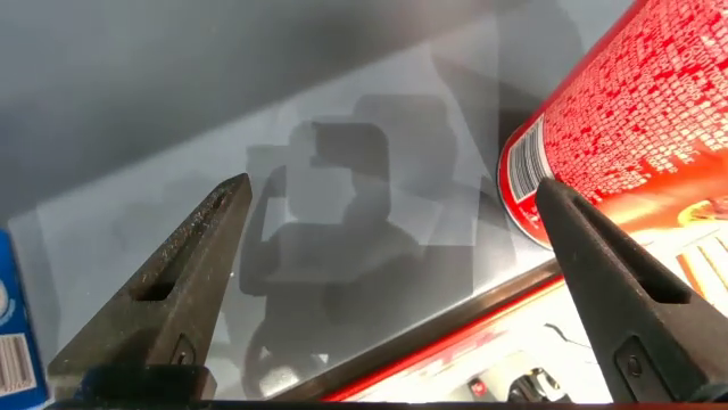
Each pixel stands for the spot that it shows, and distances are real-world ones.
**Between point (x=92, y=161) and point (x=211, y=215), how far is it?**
0.107m.

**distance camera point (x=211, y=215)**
0.103m.

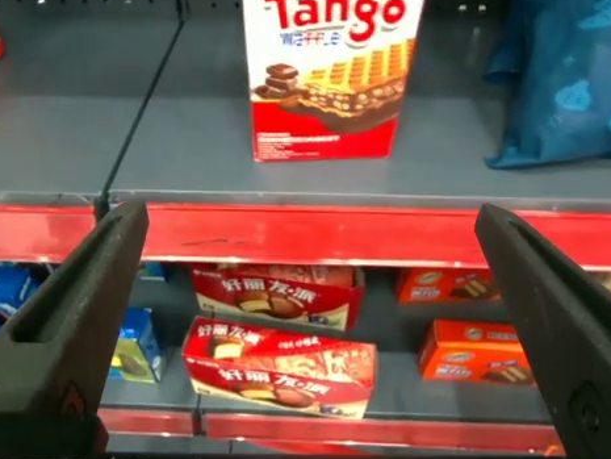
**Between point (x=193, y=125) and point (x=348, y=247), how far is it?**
0.165m.

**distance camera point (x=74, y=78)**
0.393m.

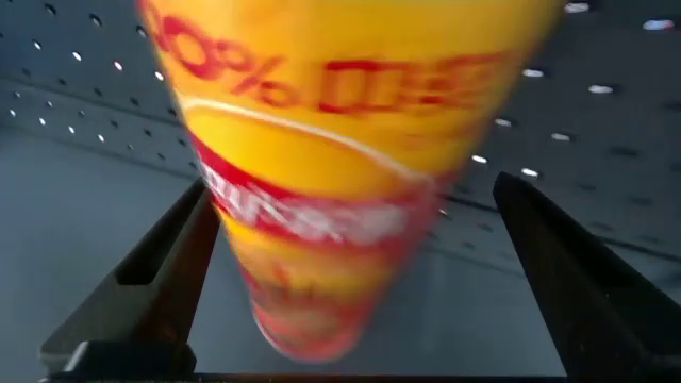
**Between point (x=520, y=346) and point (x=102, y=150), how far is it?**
0.358m.

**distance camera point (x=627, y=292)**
0.073m.

